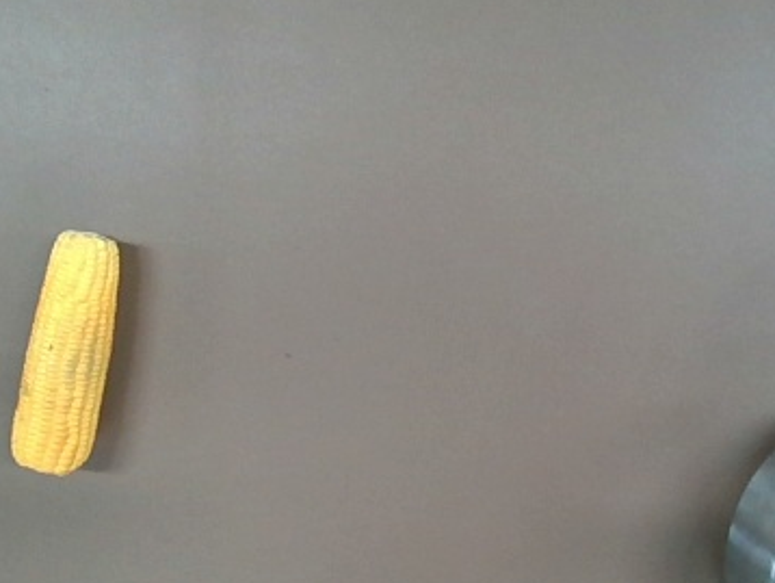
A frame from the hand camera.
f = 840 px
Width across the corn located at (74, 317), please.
4.7 centimetres
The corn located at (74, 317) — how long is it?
15.1 centimetres
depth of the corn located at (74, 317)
50.3 centimetres
